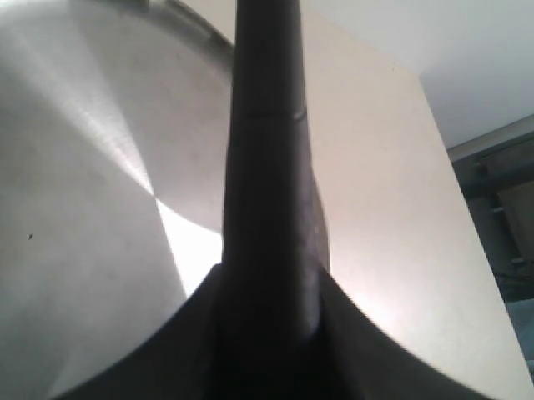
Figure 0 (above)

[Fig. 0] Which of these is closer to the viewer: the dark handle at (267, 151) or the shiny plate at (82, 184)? The dark handle
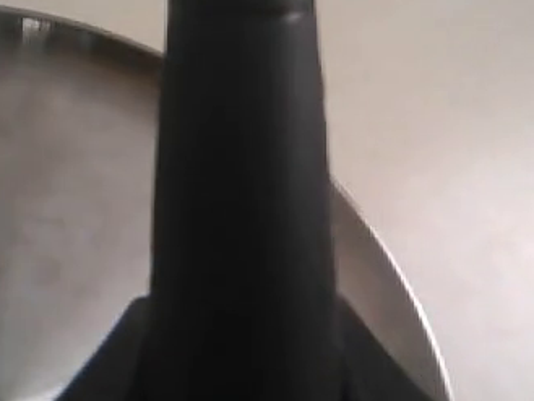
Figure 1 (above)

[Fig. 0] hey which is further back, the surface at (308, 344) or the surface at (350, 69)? The surface at (350, 69)
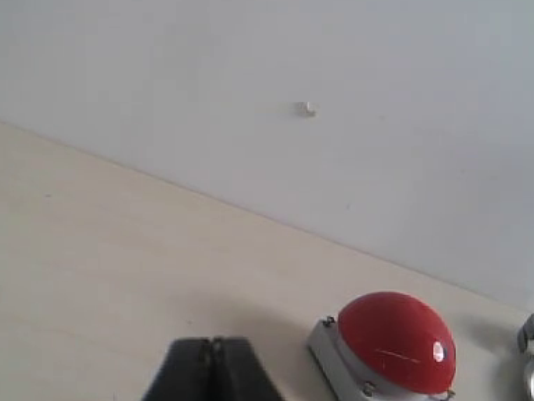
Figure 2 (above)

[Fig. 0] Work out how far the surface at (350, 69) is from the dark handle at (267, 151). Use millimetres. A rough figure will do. 425 mm
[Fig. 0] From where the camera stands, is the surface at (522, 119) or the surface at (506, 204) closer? The surface at (522, 119)
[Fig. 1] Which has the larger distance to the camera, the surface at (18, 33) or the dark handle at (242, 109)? The surface at (18, 33)
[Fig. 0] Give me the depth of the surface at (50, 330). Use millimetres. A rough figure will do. 153 mm
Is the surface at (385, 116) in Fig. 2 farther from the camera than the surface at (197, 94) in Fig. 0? Yes
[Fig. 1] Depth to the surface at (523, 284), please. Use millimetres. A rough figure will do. 322 mm
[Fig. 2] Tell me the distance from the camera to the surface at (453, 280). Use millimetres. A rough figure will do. 765 mm
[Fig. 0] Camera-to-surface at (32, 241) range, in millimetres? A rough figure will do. 160 mm
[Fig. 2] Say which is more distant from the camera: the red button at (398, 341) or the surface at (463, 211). The surface at (463, 211)
